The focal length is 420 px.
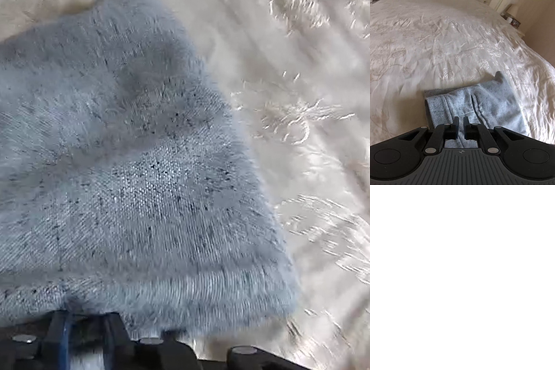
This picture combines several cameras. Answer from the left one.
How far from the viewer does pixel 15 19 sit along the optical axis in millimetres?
344

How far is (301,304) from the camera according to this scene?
7.57 inches

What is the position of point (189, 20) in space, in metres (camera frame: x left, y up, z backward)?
(-0.008, 0.129, -0.322)

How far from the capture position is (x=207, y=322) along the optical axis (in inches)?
6.00

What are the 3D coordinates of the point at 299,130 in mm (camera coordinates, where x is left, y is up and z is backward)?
(-71, 33, -253)

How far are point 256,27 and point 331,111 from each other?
0.10m

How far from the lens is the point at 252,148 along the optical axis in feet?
0.81

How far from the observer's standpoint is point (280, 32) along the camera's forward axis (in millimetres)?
314

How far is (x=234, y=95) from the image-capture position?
27.2 centimetres

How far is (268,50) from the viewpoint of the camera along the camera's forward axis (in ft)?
0.98

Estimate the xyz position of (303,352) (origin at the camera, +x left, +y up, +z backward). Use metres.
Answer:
(-0.057, -0.074, -0.179)

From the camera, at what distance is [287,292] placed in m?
0.16

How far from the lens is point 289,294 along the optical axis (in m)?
0.16
